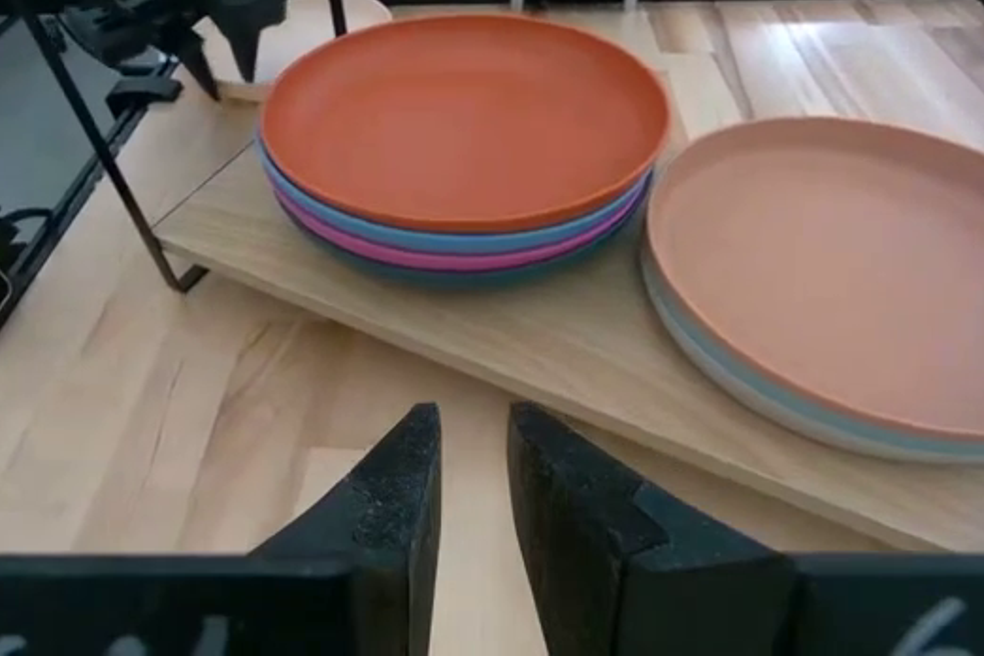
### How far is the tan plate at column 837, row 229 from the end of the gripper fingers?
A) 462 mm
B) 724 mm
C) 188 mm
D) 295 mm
D

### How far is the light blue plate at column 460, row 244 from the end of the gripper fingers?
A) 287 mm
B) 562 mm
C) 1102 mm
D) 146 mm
D

